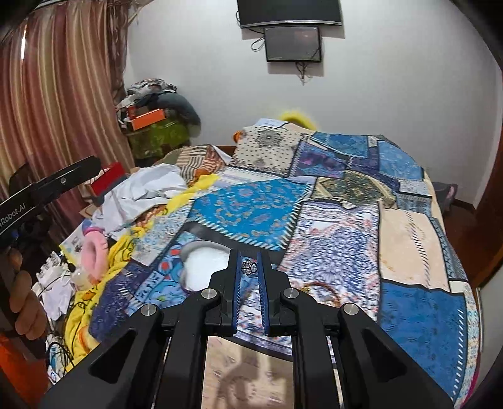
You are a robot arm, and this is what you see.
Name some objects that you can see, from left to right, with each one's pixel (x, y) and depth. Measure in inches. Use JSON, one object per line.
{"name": "pink ring cushion", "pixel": [94, 253], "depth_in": 21.9}
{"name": "orange box", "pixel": [143, 120], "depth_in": 50.7}
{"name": "white cloth", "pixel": [147, 188], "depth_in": 31.3}
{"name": "green storage box", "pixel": [157, 139], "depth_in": 56.0}
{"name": "patchwork bedspread", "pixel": [356, 219], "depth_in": 11.7}

